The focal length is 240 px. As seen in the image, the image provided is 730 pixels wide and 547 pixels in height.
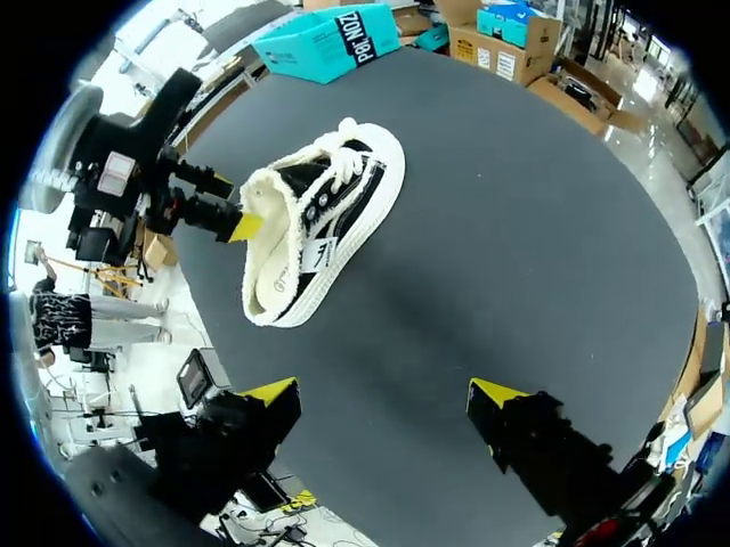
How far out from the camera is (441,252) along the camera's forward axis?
0.784 feet

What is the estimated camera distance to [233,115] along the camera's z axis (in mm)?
421

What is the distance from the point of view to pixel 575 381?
18.2 centimetres

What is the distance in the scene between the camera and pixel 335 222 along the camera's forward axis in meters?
0.217

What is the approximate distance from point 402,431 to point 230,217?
248mm

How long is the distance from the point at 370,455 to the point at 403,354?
0.394ft

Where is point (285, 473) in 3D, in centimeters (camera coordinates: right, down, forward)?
(-37.9, 73.6, 69.8)

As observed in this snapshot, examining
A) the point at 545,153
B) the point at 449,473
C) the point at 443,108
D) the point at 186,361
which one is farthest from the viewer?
the point at 186,361

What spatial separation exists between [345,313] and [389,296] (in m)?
0.050

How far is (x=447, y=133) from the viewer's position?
0.266m

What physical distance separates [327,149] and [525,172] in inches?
9.26

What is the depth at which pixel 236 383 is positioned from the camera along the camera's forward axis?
265mm

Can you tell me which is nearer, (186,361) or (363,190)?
(363,190)

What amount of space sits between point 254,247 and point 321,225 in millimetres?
82

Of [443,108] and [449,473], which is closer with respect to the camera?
[449,473]

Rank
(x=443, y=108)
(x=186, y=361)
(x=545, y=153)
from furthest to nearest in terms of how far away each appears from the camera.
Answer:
(x=186, y=361)
(x=443, y=108)
(x=545, y=153)

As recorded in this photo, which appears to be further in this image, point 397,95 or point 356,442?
point 397,95

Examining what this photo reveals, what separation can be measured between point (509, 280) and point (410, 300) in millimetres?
105

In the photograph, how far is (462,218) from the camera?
24.1cm

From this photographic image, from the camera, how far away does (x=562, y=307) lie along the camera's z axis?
0.657 ft

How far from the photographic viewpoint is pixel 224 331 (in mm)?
284

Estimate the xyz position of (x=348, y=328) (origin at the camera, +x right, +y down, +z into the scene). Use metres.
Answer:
(-0.033, 0.040, 0.245)

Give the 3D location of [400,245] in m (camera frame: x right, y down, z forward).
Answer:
(0.022, -0.047, 0.250)
